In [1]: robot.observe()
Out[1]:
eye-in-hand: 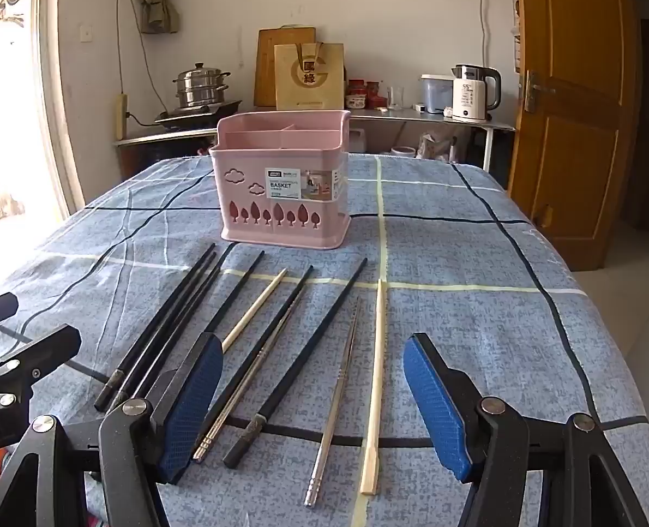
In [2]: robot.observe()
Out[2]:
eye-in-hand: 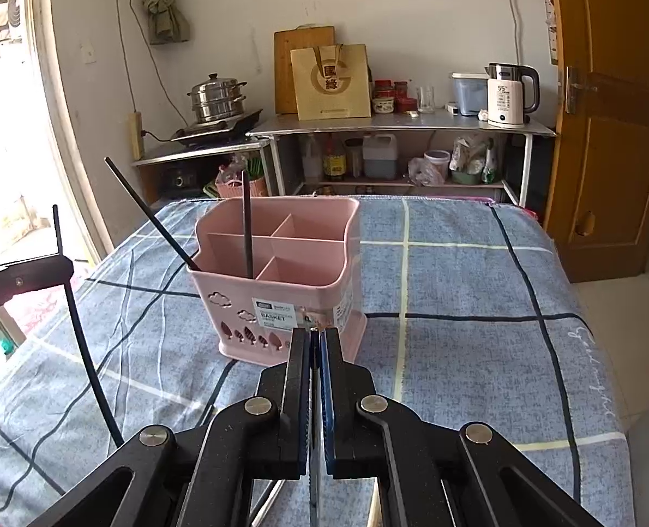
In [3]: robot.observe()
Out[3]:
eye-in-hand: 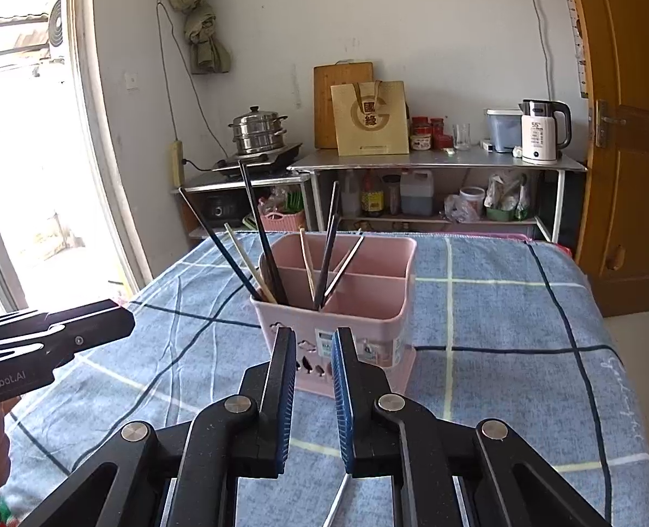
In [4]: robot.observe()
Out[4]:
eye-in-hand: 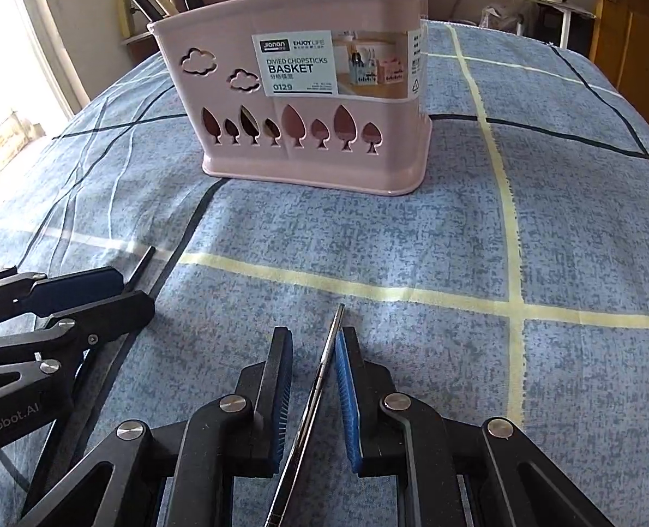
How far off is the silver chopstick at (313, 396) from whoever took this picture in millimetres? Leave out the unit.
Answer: 117
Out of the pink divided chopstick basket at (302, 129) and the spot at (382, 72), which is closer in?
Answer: spot at (382, 72)
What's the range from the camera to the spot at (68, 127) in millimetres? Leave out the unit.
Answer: 349
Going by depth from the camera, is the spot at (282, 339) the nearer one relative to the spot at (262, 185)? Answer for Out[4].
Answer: Yes
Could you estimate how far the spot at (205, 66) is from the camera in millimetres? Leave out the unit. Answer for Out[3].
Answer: 1560
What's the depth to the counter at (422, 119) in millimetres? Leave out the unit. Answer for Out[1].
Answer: 1208
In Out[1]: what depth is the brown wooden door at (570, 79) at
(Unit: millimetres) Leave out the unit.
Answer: 1004
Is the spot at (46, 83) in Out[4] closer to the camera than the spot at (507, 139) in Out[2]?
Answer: Yes
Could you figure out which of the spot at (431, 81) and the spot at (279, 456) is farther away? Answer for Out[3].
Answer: spot at (431, 81)
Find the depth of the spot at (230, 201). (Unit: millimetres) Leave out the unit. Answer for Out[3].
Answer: 1626
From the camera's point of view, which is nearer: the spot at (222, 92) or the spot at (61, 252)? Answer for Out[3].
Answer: spot at (222, 92)
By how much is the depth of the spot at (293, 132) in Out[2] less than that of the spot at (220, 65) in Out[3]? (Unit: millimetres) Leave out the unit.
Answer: 377
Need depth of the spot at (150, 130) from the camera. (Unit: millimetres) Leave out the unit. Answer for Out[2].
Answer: 1464
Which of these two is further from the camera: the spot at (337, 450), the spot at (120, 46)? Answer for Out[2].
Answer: spot at (120, 46)
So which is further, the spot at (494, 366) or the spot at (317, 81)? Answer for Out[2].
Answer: spot at (317, 81)
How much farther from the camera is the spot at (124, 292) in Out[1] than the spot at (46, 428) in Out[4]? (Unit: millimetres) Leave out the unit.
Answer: 189
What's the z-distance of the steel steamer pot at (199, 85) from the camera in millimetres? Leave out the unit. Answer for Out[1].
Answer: 1349
